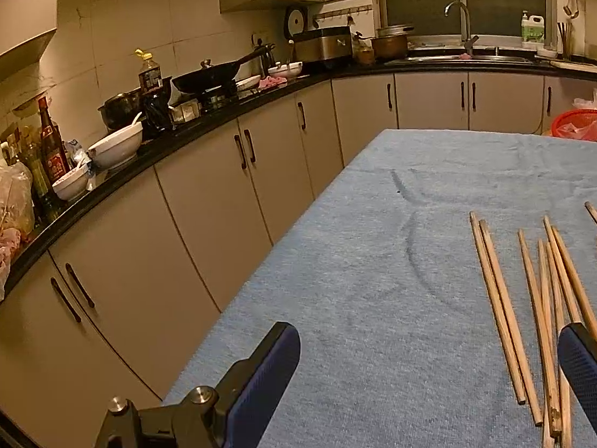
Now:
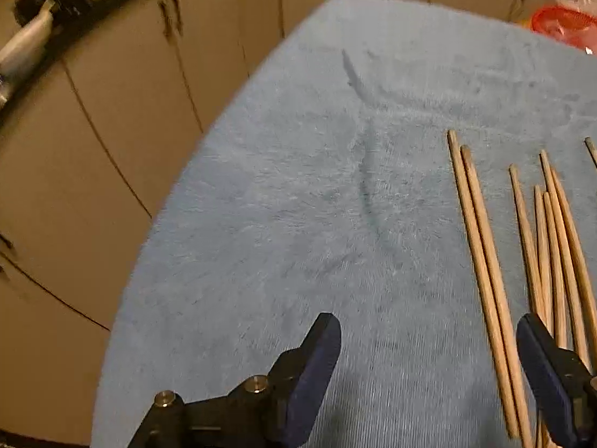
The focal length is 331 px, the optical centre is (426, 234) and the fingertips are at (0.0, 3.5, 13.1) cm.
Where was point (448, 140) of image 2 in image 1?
[470, 218]
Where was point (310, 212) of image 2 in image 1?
[369, 265]
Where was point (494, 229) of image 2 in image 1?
[504, 270]
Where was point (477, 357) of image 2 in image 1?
[490, 346]
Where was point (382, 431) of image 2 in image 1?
[412, 393]
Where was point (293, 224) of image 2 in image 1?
[357, 272]
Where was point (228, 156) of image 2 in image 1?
[312, 235]
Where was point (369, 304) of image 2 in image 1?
[409, 315]
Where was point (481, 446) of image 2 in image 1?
[492, 408]
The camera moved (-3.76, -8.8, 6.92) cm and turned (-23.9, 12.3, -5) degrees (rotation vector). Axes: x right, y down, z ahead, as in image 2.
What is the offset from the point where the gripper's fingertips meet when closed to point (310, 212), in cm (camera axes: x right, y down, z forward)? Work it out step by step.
In image 1: (369, 265)
Lens distortion: small
Corrected for the turn = (369, 265) rotated by (23.9, -12.3, 5) degrees = (289, 110)
Parallax in y = 110 - 212 = -102 px
Pixels from centre = 110 - 234 = -124 px
Depth = (focal length * move down - pixels from centre * move ahead) / parallax = (331 * (-8.8) - (-124) * 6.92) / (-102) = (-2912.8 - (-858.08)) / (-102) = -2054.72 / (-102) = 20.1 cm
Right of the camera ≈ -7.4 cm
Down from the camera ≈ -1.4 cm
Offset = (right, down, depth) - fingertips = (-7.4, -1.4, 20.1) - (0.0, 3.5, 13.1) = (-7.4, -4.9, 7.0) cm
Between the fingers? no
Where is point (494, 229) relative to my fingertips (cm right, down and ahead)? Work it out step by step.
In image 1: (504, 270)
Lens distortion: small
Corrected for the turn = (504, 270) rotated by (23.9, -12.3, 5) degrees = (435, 133)
Parallax in y = 133 - 229 = -96 px
Pixels from centre = 133 - 234 = -101 px
Depth = (focal length * move down - pixels from centre * move ahead) / parallax = (331 * (-8.8) - (-101) * 6.92) / (-96) = (-2912.8 - (-698.92)) / (-96) = -2213.88 / (-96) = 23.1 cm
Right of the camera = (x - centre x) * depth / focal length = (494 - 426) * 23.1 / 331 = 4.7 cm
Down from the camera = (y - centre y) * depth / focal length = (229 - 234) * 23.1 / 331 = -0.3 cm
Offset = (right, down, depth) - fingertips = (4.7, -0.3, 23.1) - (0.0, 3.5, 13.1) = (4.7, -3.8, 10.0) cm
Between the fingers? no
